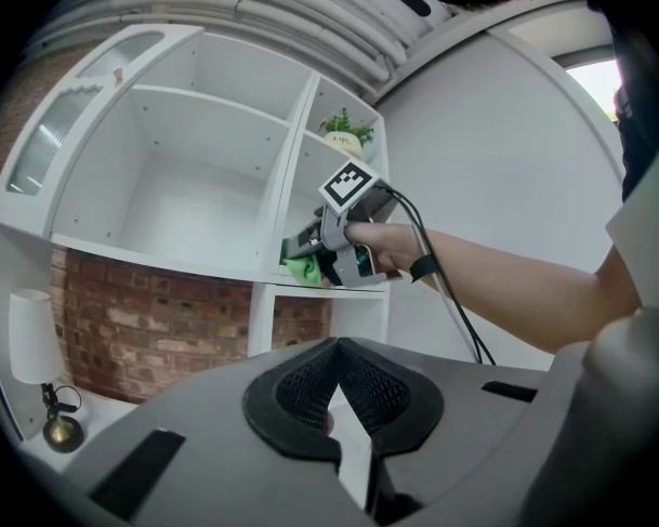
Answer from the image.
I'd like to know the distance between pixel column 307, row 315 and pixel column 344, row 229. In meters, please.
It's about 0.468 m.

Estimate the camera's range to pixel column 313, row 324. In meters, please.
Its depth is about 0.594 m.

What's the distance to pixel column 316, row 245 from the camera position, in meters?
I'd estimate 0.224 m.

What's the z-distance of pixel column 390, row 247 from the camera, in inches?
Approximately 7.5 in.

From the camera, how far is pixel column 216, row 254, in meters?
It's about 0.402 m away.

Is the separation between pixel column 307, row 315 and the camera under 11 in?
No

